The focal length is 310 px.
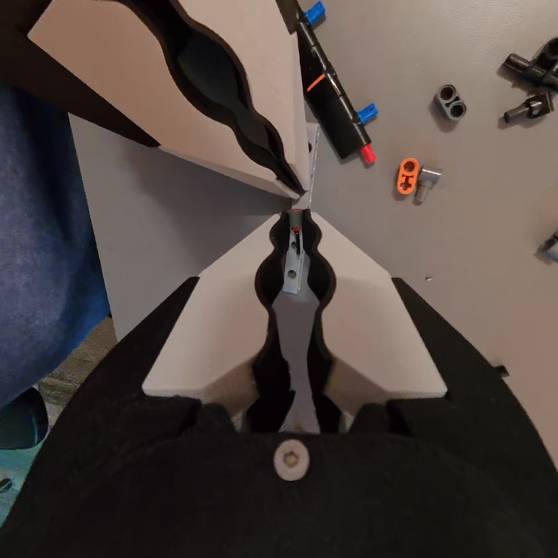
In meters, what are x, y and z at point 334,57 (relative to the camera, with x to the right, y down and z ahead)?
(0.025, -0.101, 0.127)

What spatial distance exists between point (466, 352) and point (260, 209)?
122mm

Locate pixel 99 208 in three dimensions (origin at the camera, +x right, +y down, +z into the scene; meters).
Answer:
(-0.115, -0.048, 0.203)

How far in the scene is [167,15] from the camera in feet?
0.418

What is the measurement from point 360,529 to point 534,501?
2.9cm

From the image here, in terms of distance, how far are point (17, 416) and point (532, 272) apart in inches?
16.82

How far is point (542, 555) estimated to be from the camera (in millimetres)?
43

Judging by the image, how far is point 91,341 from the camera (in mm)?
1482

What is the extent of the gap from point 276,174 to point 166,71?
5.1 cm

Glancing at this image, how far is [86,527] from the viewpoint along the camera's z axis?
4.8 centimetres

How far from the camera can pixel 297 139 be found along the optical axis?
0.116 m

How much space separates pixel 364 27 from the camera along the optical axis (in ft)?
0.392

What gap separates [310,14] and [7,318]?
0.765 feet

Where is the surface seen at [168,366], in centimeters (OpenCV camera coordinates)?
(-2.4, 1.8, 7.2)

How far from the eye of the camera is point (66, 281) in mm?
216

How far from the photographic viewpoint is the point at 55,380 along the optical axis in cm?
166.4

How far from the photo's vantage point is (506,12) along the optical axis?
10.2 cm
